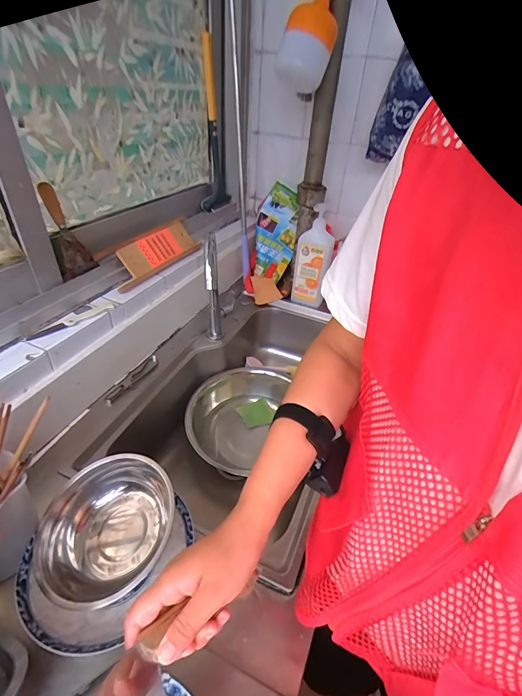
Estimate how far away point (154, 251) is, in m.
0.866
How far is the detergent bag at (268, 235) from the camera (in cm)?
117.7
